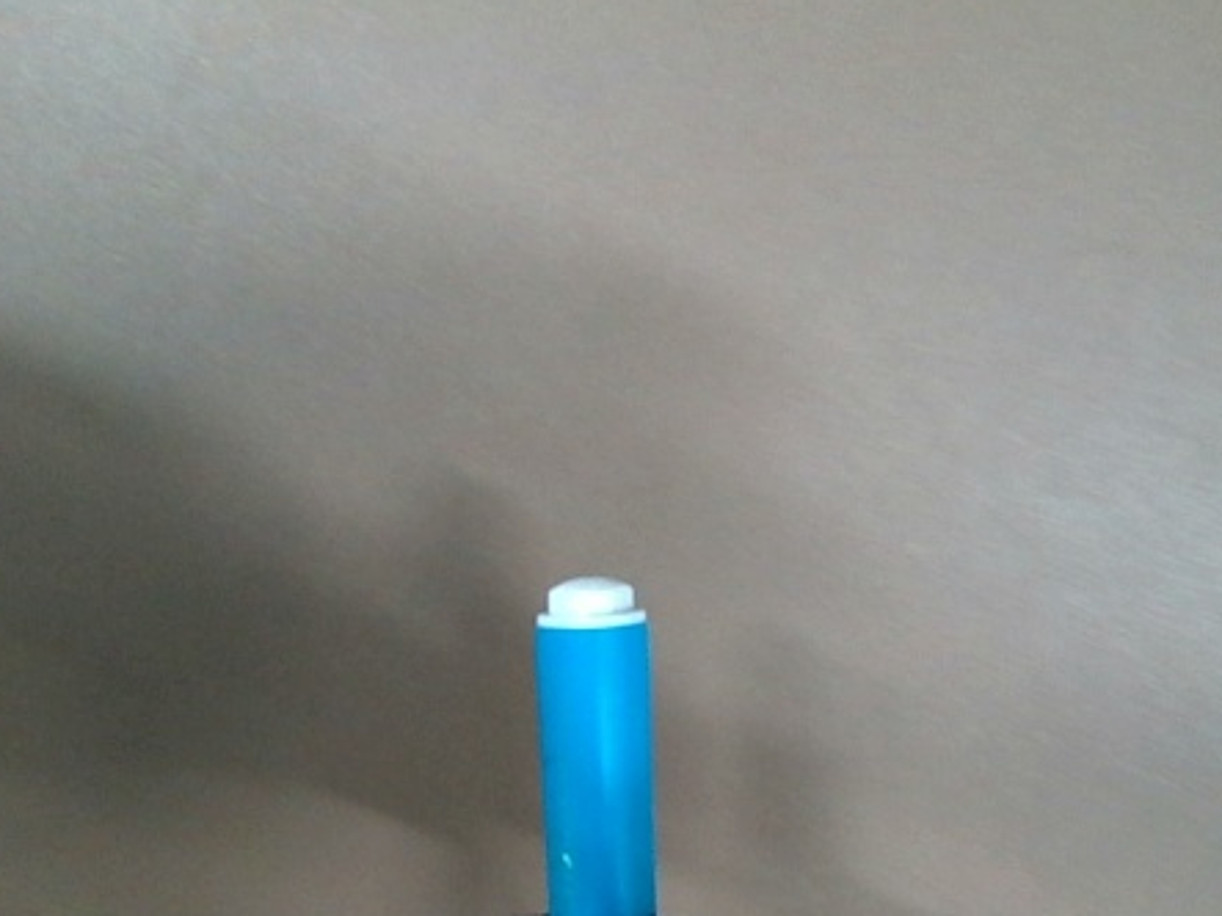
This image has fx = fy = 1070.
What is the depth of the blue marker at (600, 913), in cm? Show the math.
Physical span ≈ 1.4 cm
Opposite edges: (549, 915), (653, 911)
Apparent span = sqrt((653 - 549)^2 + (915 - 911)^2) = 104 px
Depth = focal length * physical span / apparent span = 1070 * 1.4 / 104 = 14.4 cm
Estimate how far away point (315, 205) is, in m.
0.20
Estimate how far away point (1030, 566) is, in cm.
20.2
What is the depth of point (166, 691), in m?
0.22
